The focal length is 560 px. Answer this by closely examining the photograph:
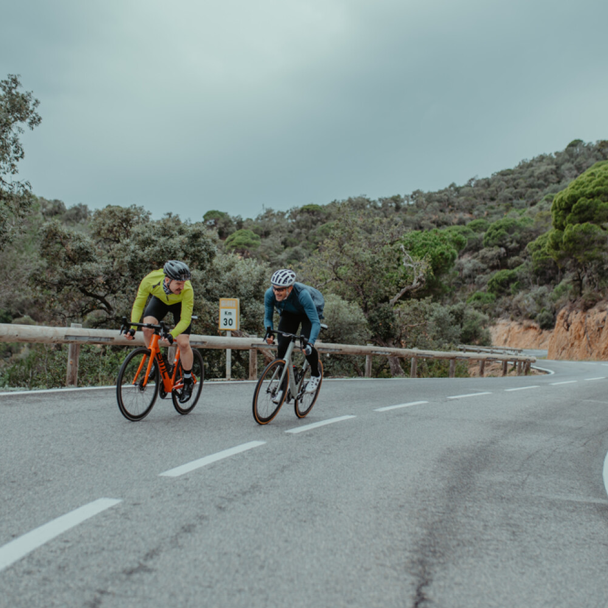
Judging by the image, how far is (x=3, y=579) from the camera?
2364 mm

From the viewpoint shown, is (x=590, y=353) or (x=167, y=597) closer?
(x=167, y=597)

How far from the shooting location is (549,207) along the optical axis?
76.3 m

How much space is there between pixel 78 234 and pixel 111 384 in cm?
1182

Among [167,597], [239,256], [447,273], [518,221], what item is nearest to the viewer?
[167,597]

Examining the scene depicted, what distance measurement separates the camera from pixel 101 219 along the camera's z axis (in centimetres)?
2231

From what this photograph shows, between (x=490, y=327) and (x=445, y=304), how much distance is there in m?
12.6

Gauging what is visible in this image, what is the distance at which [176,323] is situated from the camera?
666 cm

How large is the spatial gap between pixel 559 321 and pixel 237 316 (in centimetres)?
4349

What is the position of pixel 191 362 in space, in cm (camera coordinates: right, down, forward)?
(-136, 70, 670)

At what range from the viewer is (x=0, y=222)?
16.5 meters

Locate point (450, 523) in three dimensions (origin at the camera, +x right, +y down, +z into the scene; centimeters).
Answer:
(90, 136, 344)

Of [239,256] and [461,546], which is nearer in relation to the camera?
[461,546]

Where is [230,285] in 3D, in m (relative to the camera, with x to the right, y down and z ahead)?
(-2.97, -0.77, 22.59)

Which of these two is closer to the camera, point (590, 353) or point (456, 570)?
point (456, 570)

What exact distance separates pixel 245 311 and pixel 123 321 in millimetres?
16046

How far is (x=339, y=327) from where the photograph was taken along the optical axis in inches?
909

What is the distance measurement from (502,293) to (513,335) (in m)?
7.39

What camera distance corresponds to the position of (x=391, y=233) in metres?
27.6

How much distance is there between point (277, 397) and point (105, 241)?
60.8 ft

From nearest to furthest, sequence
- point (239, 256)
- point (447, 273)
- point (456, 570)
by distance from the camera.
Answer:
point (456, 570)
point (239, 256)
point (447, 273)

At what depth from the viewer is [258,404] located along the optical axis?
620cm

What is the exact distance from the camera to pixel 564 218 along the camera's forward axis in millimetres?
45081
